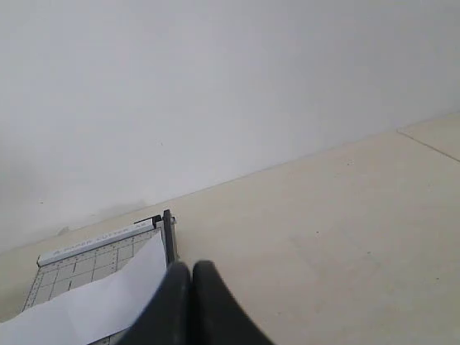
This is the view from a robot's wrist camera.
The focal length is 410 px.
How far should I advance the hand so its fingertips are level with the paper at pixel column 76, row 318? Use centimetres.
25.3 cm.
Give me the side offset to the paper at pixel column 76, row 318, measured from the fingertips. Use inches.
Left 4.6 in.
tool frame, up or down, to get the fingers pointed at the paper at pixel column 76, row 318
Down.
